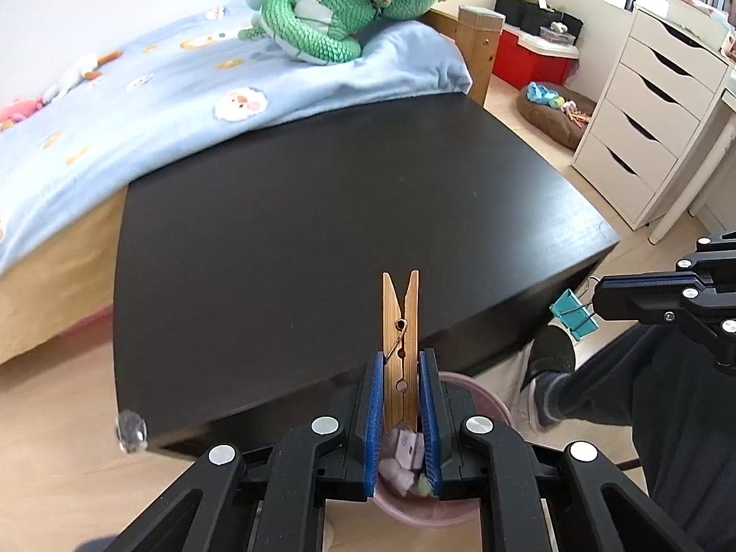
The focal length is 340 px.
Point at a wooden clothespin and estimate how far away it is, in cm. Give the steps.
Location: (399, 329)
Edge pixels: (383, 350), (418, 350)
Apparent size = 418 - 383 = 35 px
Real size ~ 1.3 cm
Depth = focal length * real size / apparent size = 340 * 1.3 / 35 = 12.6 cm
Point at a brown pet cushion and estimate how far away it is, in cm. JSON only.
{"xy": [554, 122], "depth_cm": 115.0}
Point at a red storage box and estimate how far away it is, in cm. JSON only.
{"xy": [526, 58], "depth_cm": 127.7}
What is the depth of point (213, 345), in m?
0.255
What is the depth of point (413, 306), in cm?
12.5
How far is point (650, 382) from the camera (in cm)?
25.0
